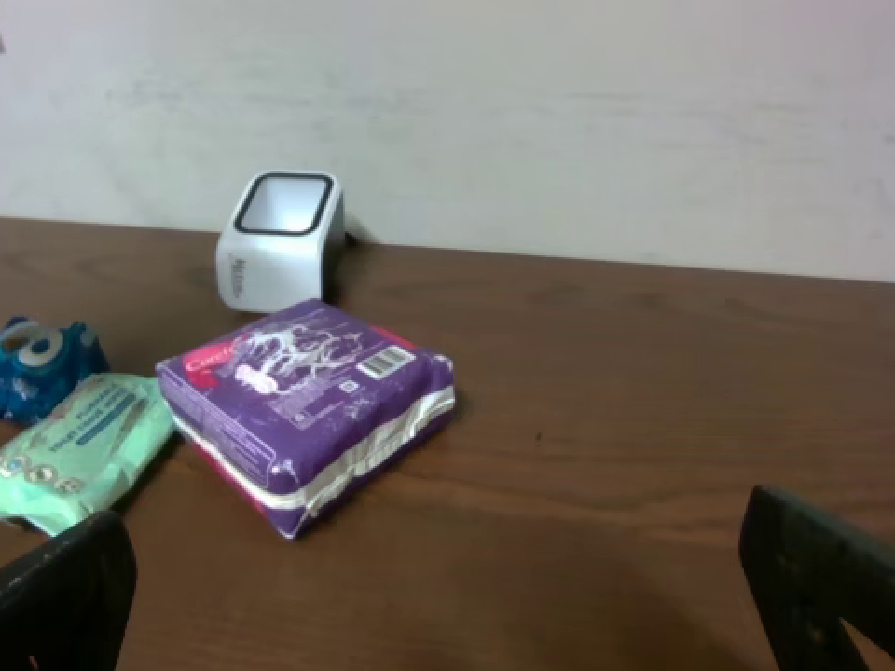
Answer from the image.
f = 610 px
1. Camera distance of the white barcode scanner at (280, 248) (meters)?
~0.468 m
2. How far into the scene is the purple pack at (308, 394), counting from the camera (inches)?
~12.2 in
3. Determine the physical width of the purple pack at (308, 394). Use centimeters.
~11.8 cm
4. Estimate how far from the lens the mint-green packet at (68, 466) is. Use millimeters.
~307 mm
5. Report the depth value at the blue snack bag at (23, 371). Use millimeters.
~342 mm
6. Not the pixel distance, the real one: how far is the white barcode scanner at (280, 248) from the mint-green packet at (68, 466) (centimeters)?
~22.1 cm
